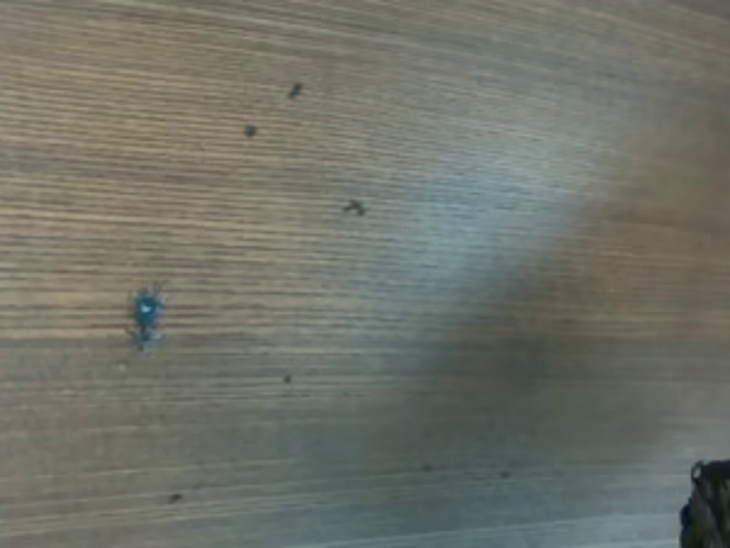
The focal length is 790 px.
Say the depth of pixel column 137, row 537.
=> That's 10.8 in.
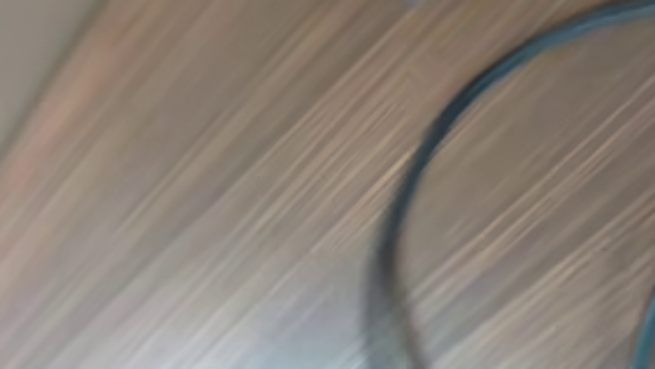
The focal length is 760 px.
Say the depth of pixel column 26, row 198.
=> That's 16.6 in.
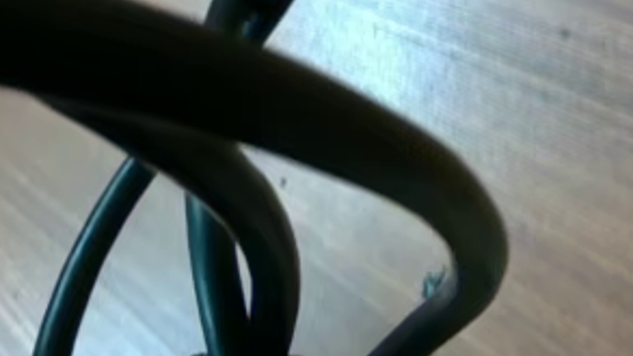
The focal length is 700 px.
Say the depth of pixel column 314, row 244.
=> That's 12.1 in.
